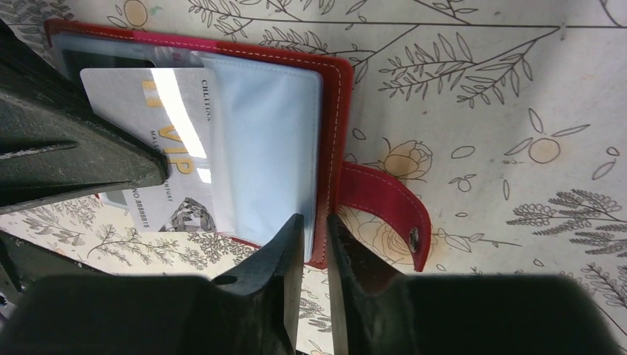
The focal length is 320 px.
State the lateral offset of the card holder seen at (x=367, y=190) with respect to the gripper tips. Use cm.
Answer:
2.2 right
The pale VIP card seen at (x=153, y=101): still ahead of the fingertips after they advance 1.5 cm in the direction they face? Write 1 for yes and 0 for no.
Answer:
1
Is the pale VIP card seen at (x=153, y=101) sitting left or right of the fingertips?
Answer:
left
